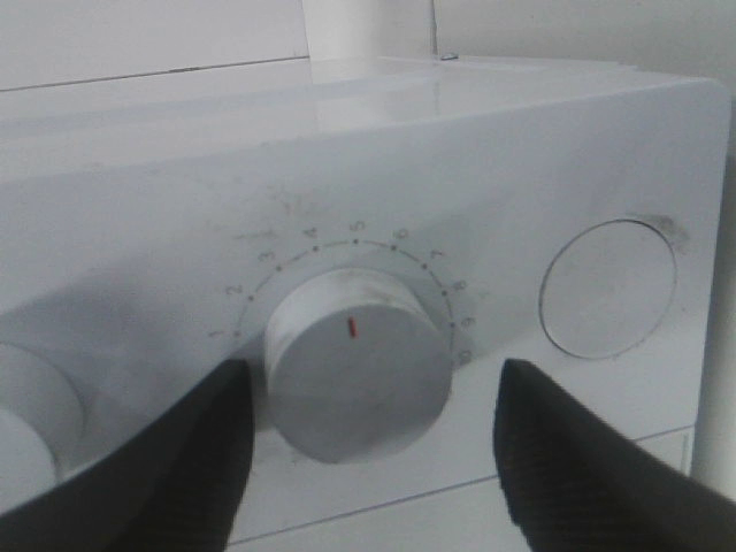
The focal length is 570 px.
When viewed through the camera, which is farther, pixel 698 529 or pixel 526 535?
pixel 526 535

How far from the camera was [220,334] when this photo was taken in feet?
0.39

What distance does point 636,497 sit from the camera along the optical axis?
0.238ft

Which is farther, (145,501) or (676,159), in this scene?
(676,159)

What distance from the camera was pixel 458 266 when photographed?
0.411 ft

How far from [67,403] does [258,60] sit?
78.1 cm

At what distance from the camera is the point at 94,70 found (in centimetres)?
73.0

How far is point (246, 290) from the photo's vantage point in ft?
0.38

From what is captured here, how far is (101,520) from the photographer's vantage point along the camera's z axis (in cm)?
6.4

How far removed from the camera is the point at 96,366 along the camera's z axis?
116mm

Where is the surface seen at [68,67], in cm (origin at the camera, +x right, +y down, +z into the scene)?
(-37.0, -23.1, 71.7)

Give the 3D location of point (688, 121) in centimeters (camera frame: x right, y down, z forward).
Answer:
(7.0, -2.9, 12.7)

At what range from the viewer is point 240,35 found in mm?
810

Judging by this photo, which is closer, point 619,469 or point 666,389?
point 619,469

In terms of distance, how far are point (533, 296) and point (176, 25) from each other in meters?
0.76

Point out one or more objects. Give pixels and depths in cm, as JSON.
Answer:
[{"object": "flat round button", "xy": [605, 290], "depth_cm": 13.6}]

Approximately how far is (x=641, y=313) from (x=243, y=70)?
2.456 ft
